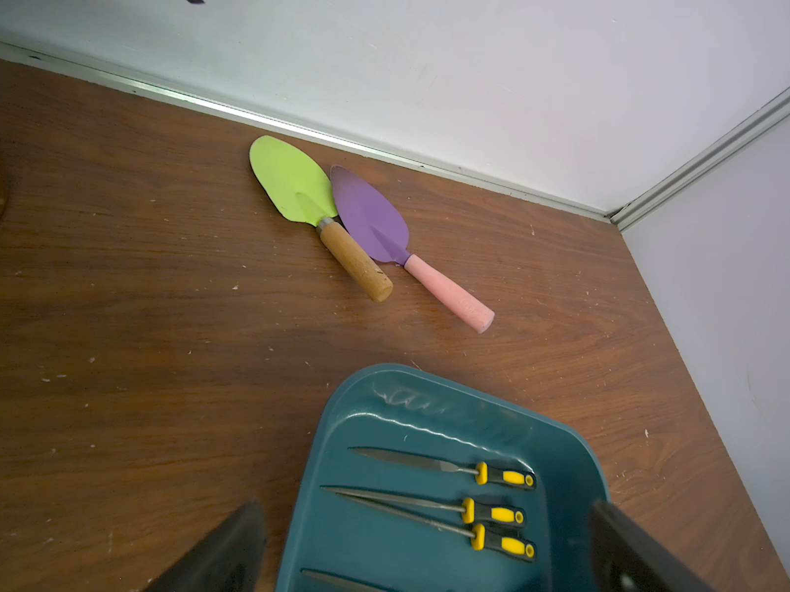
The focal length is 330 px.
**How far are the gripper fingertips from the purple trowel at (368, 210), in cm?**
30.2 cm.

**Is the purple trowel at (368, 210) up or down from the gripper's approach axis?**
It's up in the gripper's frame.

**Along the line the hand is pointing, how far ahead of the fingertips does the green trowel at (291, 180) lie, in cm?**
About 27.6 cm, forward only.

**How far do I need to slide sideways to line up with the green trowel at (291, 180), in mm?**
124 mm left, roughly.

